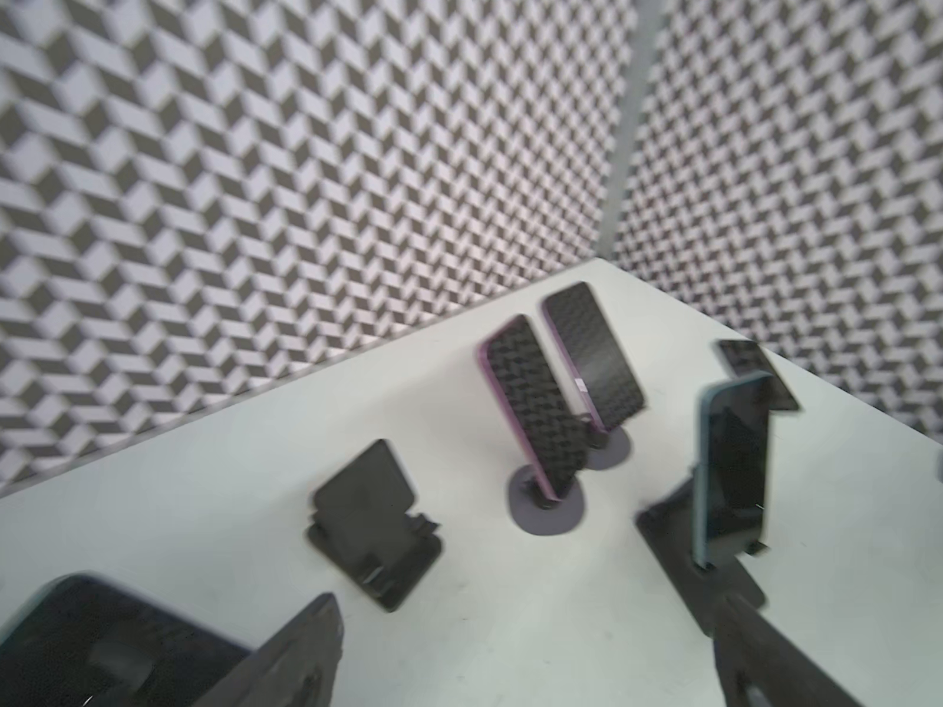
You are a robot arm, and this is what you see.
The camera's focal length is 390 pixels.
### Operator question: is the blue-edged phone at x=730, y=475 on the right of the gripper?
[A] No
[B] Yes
B

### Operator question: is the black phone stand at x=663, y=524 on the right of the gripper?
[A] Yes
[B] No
A

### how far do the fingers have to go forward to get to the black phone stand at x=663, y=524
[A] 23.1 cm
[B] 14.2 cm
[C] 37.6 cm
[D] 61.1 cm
A

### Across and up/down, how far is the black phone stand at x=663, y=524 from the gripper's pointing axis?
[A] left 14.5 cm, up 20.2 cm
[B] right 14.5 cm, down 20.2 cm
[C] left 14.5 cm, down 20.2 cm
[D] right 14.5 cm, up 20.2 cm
B

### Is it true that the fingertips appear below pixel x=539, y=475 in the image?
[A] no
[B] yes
B

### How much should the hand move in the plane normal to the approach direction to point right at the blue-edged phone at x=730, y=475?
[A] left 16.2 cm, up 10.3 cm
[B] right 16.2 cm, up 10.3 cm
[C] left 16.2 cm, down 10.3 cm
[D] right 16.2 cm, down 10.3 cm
D

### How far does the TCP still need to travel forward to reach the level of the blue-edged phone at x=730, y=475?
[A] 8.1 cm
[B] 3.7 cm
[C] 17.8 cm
C

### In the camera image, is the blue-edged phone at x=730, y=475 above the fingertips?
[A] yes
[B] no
A

